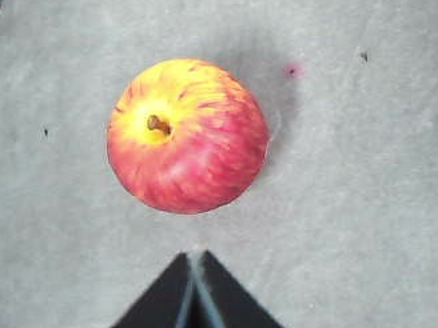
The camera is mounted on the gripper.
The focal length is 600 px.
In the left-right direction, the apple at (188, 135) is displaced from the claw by 0.3 centimeters left.
